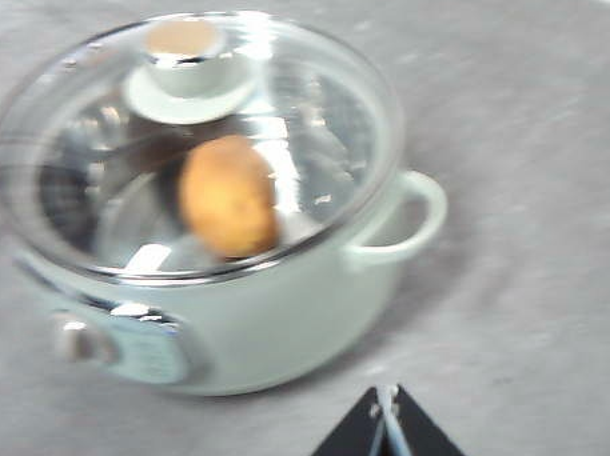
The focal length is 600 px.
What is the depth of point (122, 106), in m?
0.418
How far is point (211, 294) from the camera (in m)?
0.305
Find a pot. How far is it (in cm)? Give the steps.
Location: (255, 307)
Endpoints: (34, 287), (395, 107)
Apparent span = √((395 − 34)² + (287 − 107)²) = 403 px
Physical span ≈ 23.0 cm
Distance from the camera = focal length × physical span / apparent span = 600 × 23.0 / 403 = 34.2 cm
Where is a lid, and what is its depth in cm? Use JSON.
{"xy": [309, 114], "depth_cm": 44.1}
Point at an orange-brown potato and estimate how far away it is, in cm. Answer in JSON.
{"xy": [230, 196], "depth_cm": 38.4}
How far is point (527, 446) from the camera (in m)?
0.388
